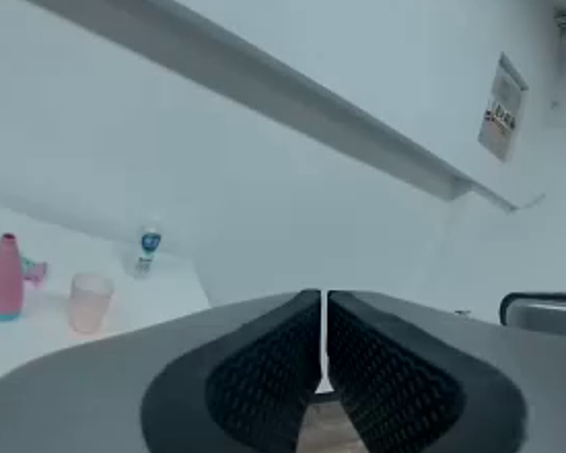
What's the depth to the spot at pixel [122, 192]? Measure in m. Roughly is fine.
About 0.95 m.
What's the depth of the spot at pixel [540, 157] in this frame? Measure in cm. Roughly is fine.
Close to 175 cm.
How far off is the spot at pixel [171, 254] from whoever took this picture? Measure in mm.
Approximately 1083 mm.
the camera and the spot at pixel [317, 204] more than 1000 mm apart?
yes
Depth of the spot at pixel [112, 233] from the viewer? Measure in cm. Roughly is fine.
Approximately 98 cm.
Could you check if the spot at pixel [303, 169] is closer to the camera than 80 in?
yes
